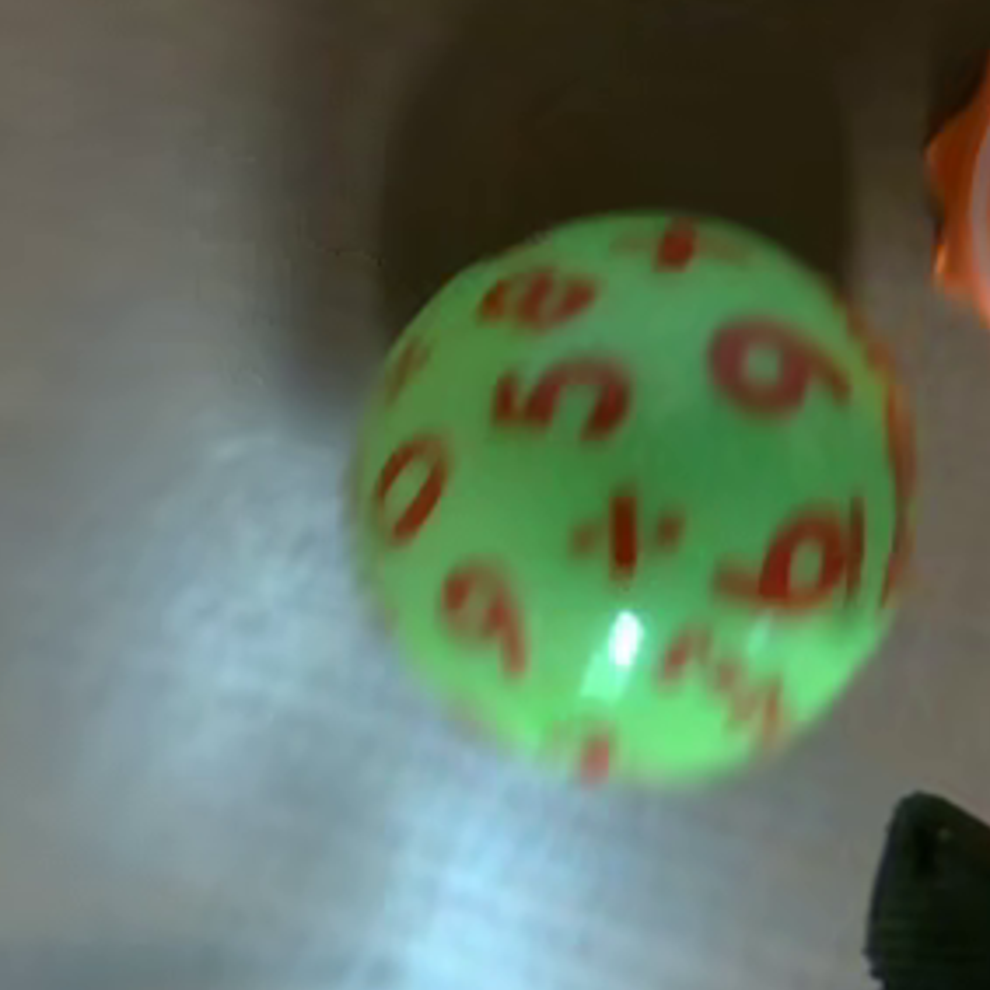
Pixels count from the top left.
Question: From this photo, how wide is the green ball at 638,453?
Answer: 5.7 centimetres

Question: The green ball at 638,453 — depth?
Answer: 10.5 centimetres

